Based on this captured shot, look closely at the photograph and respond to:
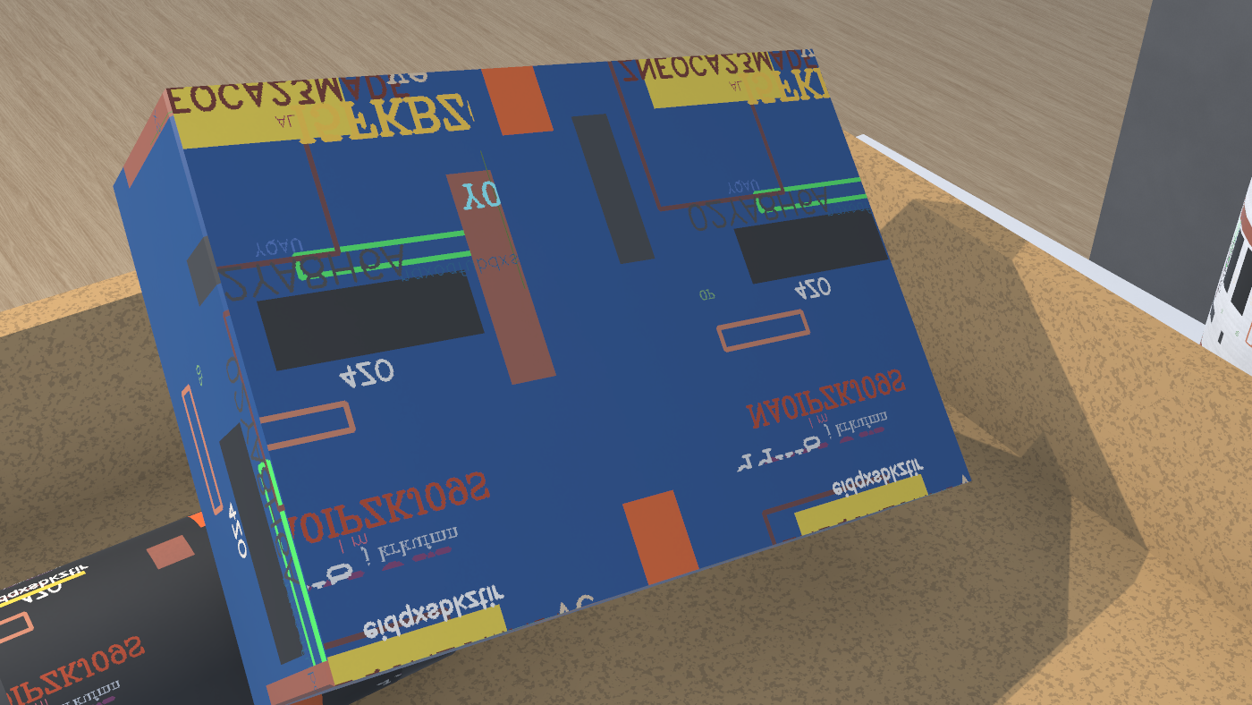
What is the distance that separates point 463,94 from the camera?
14.84 inches

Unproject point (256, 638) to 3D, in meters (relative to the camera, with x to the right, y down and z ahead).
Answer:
(-0.089, 0.069, 0.344)

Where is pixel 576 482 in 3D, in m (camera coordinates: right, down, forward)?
(-0.012, 0.032, 0.357)

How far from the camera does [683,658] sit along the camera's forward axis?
1.426ft

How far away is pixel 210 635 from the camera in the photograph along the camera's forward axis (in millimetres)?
364

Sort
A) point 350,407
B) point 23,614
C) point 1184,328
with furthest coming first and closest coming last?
point 1184,328, point 23,614, point 350,407

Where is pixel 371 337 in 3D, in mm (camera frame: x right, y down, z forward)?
(-60, -4, 341)

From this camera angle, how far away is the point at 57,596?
0.362m

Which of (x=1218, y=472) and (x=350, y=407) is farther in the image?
(x=1218, y=472)

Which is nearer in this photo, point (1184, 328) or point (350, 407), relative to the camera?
point (350, 407)

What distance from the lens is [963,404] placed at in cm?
52.8

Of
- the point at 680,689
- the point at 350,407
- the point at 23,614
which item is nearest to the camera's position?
the point at 350,407

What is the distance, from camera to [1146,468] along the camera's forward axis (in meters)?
0.462

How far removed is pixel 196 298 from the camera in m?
0.339

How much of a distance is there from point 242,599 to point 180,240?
0.288 ft

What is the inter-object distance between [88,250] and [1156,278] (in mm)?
1853

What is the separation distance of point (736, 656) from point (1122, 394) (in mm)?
150

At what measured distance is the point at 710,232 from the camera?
15.97 inches

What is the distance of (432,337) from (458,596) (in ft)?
0.207

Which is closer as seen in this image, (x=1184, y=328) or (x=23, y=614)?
(x=23, y=614)

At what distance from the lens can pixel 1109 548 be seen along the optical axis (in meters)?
0.474

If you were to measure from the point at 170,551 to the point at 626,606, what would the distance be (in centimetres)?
14.4

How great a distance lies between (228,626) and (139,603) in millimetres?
23
